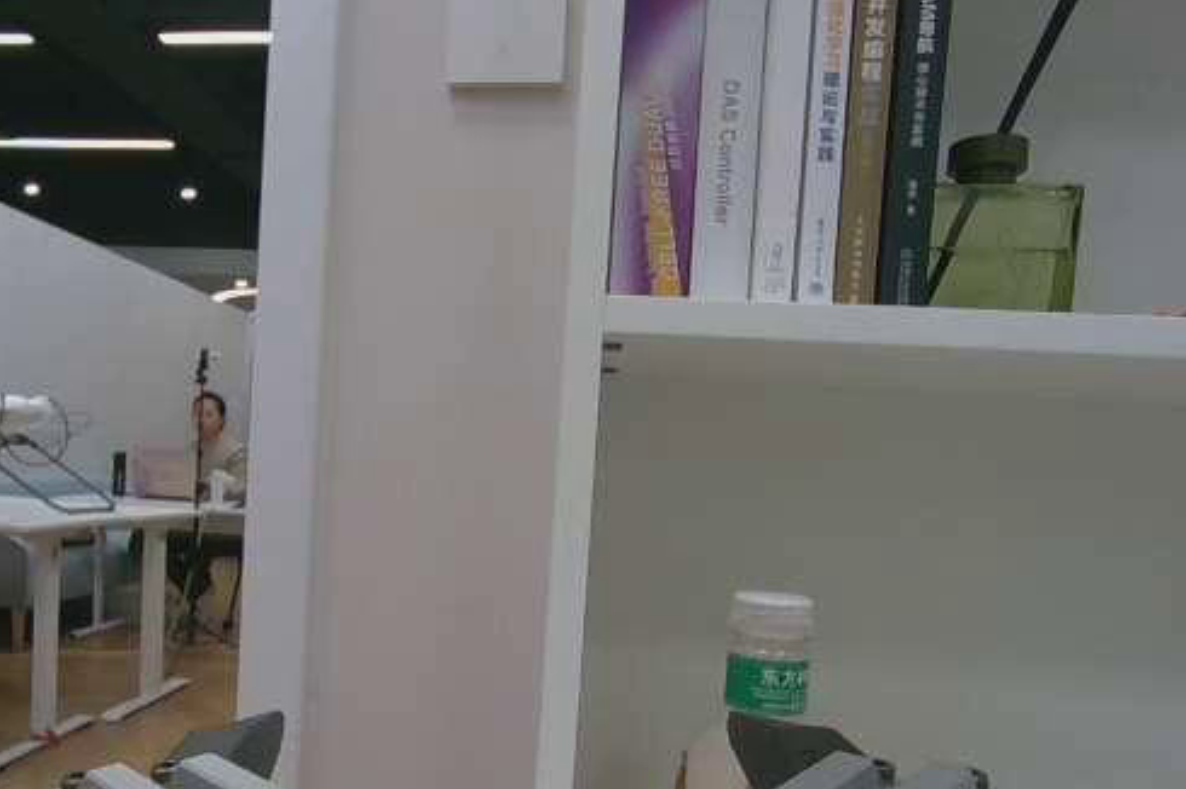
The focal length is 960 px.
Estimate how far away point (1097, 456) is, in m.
0.644
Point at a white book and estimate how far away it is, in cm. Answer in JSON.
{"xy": [737, 13], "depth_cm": 49.3}
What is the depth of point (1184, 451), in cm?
63.7
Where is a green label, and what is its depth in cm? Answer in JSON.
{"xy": [758, 686], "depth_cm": 46.7}
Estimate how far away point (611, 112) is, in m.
0.448
